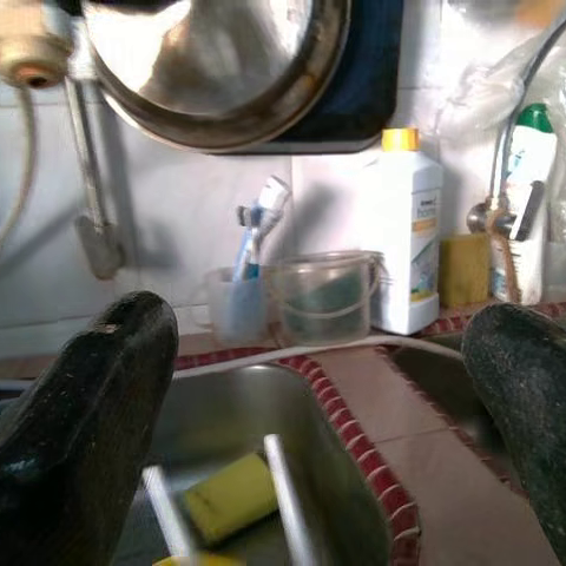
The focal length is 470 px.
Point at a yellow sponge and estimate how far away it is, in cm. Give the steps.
Location: (238, 495)
Opposite edges: (218, 472), (247, 524)
Size in pixels = √((247 - 218)² + (524 - 472)²) = 60 px
Real size ≈ 6.6 cm
Distance from the camera = focal length · real size / size in pixels = 470 · 6.6 / 60 = 51.7 cm
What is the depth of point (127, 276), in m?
0.56
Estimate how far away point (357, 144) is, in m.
0.56
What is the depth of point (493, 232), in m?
0.60
